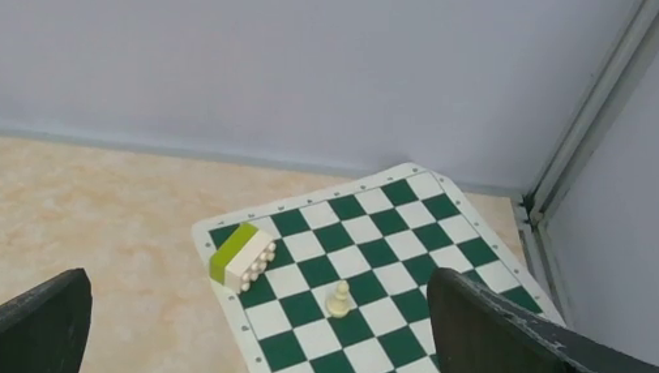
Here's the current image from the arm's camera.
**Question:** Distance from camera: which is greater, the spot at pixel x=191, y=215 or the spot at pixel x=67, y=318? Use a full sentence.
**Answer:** Looking at the spot at pixel x=191, y=215 and the spot at pixel x=67, y=318, the one further back is the spot at pixel x=191, y=215.

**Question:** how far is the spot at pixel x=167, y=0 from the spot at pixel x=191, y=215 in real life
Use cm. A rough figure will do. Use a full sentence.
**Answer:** A straight line from the spot at pixel x=191, y=215 to the spot at pixel x=167, y=0 would be 24 centimeters long.

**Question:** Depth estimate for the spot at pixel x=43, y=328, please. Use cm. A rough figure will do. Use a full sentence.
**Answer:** The distance from the camera to the spot at pixel x=43, y=328 is 11 centimeters.

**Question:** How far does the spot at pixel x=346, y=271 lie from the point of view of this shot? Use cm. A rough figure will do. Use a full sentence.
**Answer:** The spot at pixel x=346, y=271 lies at roughly 62 centimeters from the camera.

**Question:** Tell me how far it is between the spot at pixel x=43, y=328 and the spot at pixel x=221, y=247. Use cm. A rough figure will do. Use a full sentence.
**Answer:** The spot at pixel x=43, y=328 and the spot at pixel x=221, y=247 are 47 centimeters apart.

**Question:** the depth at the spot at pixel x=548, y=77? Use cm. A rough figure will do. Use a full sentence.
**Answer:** Measured from the camera, the spot at pixel x=548, y=77 is 66 centimeters away.

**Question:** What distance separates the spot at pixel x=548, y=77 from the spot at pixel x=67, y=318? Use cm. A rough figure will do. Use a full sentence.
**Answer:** A string stretched from the spot at pixel x=548, y=77 to the spot at pixel x=67, y=318 would measure 64 centimeters.

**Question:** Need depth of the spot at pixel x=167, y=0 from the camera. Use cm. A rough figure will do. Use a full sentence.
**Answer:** By my estimate, the spot at pixel x=167, y=0 is 60 centimeters from the camera.

